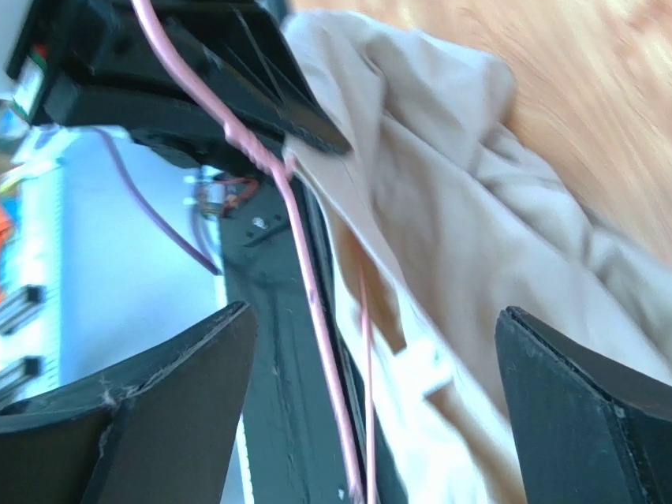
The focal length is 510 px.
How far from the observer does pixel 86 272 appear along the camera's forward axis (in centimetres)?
73.7

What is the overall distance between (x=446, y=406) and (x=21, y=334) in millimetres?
752

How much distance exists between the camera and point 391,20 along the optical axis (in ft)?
1.571

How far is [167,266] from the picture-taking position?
2.025 ft

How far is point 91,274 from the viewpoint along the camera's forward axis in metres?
0.724

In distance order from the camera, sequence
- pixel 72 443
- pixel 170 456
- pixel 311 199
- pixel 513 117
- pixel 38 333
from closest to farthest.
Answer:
pixel 72 443 < pixel 170 456 < pixel 513 117 < pixel 311 199 < pixel 38 333

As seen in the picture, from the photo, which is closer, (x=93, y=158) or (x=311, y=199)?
(x=311, y=199)

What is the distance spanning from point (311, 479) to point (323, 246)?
20.2cm

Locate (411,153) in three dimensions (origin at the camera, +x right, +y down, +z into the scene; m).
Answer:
(0.050, -0.064, 0.330)

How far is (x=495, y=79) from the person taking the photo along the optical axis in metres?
0.369

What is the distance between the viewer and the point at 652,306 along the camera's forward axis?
26.8cm

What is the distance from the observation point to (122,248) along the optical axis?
0.688 m

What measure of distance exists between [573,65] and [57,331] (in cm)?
73.0

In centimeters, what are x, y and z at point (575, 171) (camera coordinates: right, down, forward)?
(16.8, -5.6, 34.5)

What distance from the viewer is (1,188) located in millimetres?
1021

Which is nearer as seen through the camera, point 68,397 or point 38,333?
point 68,397

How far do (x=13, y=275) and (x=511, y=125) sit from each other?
875mm

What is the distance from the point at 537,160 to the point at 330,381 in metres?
0.245

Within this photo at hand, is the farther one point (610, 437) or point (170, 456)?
point (170, 456)

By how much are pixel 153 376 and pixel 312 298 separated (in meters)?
0.372

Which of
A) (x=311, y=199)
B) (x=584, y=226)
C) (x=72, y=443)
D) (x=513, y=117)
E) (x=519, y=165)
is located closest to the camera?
(x=72, y=443)

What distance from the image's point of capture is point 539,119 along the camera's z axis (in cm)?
36.8

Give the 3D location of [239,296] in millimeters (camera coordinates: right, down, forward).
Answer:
(-96, 46, 522)
